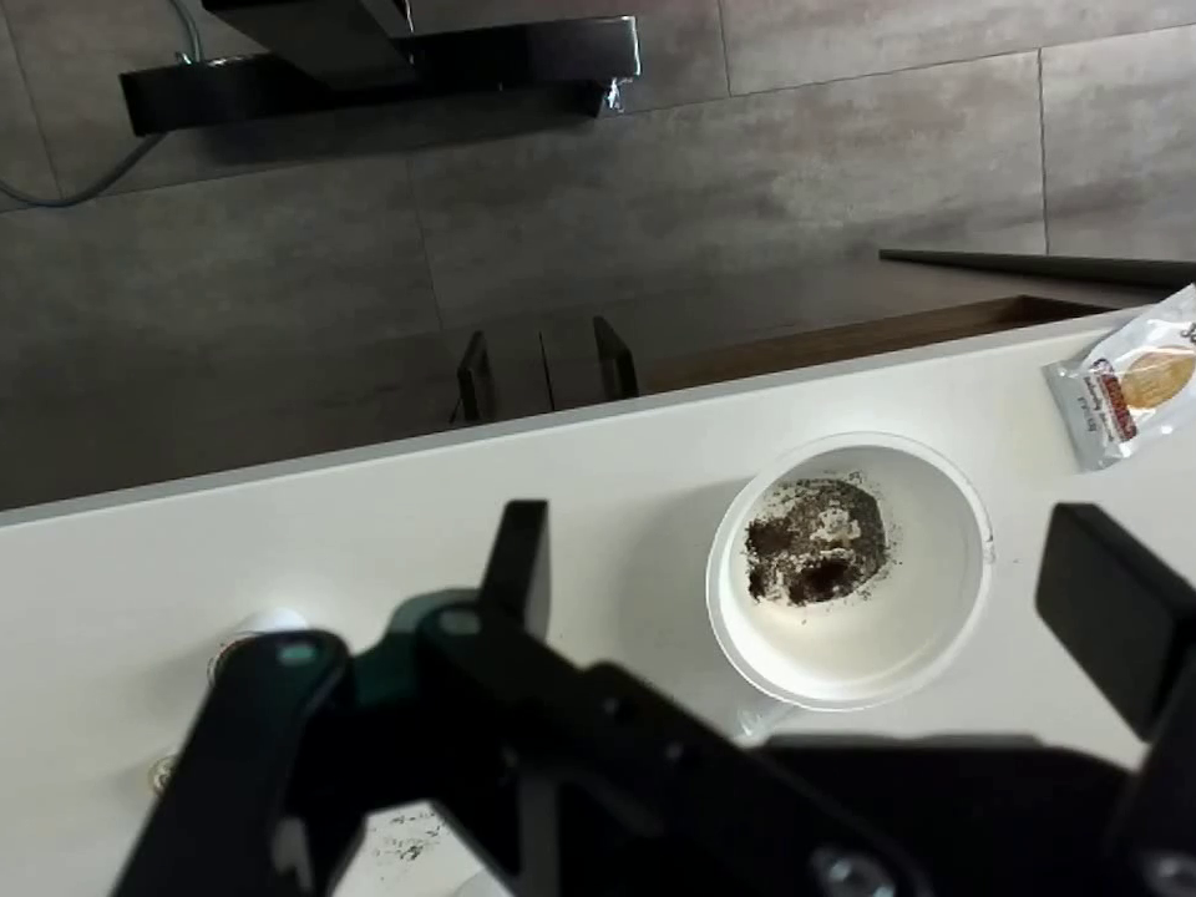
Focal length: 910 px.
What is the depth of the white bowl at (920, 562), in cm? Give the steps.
Physical size ≈ 15.1 cm
Edges: (803, 706), (894, 436)
Apparent size = √((894 − 803)² + (706 − 436)²) = 285 px
Depth = focal length × physical size / apparent size = 910 × 15.1 / 285 = 48.2 cm
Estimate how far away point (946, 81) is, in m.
1.423
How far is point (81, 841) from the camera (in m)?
0.520
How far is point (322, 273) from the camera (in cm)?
131.5
